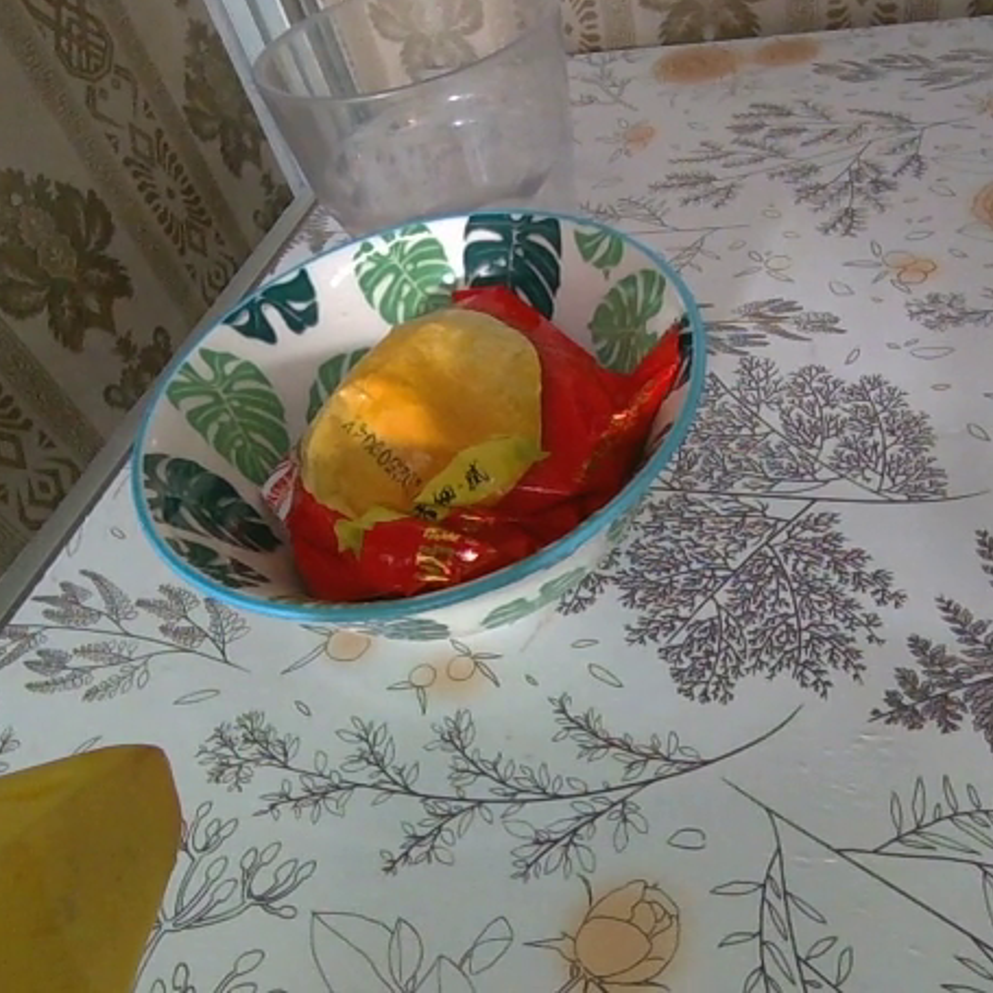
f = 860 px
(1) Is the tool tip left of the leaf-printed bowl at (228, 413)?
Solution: No.
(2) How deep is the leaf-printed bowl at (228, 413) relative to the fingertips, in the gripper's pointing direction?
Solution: 12.2 cm.
